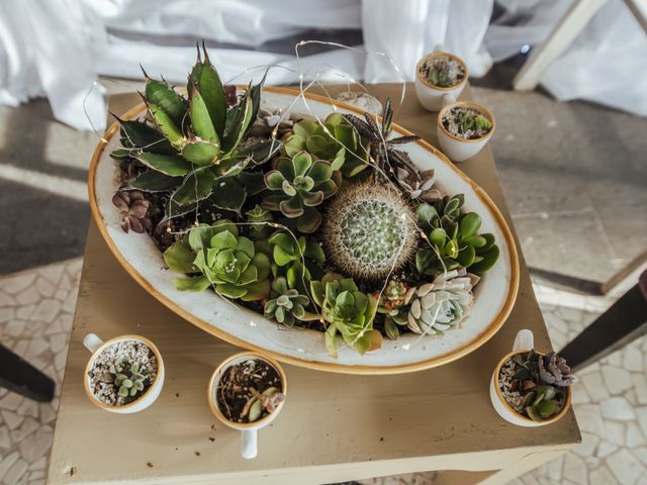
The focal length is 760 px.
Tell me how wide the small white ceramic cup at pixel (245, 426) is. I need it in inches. approx. 2.4in
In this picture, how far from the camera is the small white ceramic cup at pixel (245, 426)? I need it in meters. approx. 0.608m
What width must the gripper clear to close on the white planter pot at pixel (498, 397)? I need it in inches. approx. 2.7in
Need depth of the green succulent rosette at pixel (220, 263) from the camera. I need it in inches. approx. 24.5in
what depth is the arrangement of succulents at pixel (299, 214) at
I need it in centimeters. approx. 63.8cm
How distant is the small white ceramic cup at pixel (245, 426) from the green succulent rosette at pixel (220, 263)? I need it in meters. approx. 0.134m
